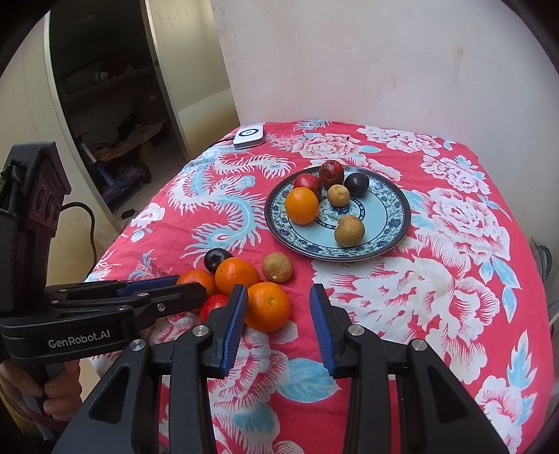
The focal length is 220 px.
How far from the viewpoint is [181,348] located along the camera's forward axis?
64 mm

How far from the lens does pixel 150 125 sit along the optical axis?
2.339 metres

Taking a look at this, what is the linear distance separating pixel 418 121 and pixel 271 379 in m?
0.494

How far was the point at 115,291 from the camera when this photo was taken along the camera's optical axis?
0.130 meters

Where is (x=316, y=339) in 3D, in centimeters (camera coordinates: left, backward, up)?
(-2.4, -13.2, -7.1)

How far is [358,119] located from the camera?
389 mm

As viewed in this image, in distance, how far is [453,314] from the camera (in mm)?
118

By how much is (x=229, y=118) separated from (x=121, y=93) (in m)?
2.294

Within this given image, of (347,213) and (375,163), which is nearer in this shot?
(347,213)

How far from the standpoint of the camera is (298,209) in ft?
0.630

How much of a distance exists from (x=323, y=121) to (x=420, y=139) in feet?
0.693

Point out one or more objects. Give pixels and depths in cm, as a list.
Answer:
- patterned plate [391,224]: 18.7 cm
- red floral cloth [454,279]: 13.6 cm
- pale wall [349,63]: 30.6 cm

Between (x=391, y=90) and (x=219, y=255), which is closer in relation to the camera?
(x=219, y=255)

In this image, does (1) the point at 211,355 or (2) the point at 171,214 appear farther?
(2) the point at 171,214

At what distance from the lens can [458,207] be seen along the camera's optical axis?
0.640ft

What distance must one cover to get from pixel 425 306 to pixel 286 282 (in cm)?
11.3

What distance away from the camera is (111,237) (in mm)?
932

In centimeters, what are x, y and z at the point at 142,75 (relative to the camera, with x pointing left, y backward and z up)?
(210.1, -207.4, 243.9)
